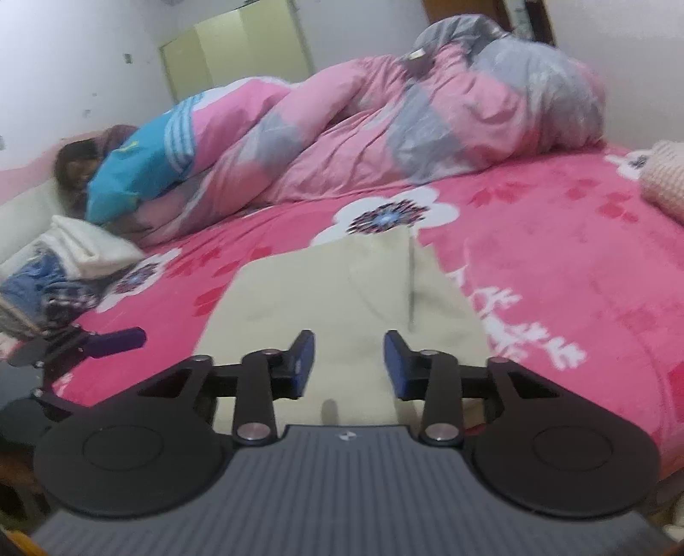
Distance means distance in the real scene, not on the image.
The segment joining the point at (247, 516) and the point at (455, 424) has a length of 4.4 cm.
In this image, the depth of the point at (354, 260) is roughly 32.4 cm.
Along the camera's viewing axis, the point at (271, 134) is 75.3 cm out.
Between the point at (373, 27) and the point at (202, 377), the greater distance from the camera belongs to the point at (373, 27).
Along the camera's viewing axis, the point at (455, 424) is 5.8 cm out.
